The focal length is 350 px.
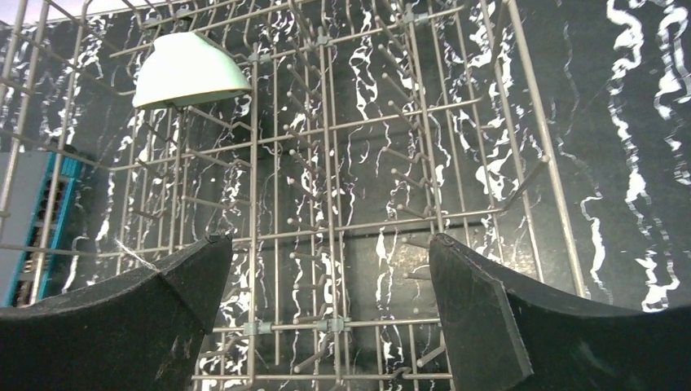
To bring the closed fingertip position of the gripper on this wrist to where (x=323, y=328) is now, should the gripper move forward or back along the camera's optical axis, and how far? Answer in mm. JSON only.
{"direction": "forward", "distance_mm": 168}

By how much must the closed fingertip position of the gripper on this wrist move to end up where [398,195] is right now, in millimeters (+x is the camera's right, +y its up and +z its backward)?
(63, 22, -227)

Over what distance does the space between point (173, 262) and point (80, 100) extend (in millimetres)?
587

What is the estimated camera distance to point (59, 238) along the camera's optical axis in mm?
477

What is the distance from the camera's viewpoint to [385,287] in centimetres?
35.5

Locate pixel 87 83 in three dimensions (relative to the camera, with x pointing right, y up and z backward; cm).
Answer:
(-40.3, 18.0, -54.4)

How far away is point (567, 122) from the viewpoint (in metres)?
0.351

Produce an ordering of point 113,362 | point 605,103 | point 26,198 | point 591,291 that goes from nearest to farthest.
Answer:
1. point 113,362
2. point 591,291
3. point 605,103
4. point 26,198

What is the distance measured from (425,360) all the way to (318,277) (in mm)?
133

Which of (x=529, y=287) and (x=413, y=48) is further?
(x=413, y=48)

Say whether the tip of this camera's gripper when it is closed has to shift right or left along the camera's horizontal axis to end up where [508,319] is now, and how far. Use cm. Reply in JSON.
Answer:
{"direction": "right", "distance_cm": 4.4}

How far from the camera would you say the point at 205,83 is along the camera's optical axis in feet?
1.091

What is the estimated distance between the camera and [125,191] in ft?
1.544

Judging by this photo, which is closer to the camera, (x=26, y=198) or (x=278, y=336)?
(x=278, y=336)

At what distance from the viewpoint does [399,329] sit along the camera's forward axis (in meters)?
0.342

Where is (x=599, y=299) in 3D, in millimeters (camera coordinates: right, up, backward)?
(223, -88, -307)

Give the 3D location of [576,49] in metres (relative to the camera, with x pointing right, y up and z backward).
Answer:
(0.243, 0.158, -0.368)

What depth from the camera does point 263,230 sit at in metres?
0.406

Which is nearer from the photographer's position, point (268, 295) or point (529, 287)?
point (529, 287)

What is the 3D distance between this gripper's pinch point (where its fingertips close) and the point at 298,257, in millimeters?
243

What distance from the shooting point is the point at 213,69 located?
1.120ft

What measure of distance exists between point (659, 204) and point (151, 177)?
0.563 metres

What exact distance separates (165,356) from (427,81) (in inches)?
15.02

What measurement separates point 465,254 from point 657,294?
0.298 m

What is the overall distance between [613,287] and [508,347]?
0.305m

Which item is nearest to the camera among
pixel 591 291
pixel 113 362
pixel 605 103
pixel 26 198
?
pixel 113 362

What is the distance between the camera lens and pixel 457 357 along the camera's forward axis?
11.4 centimetres
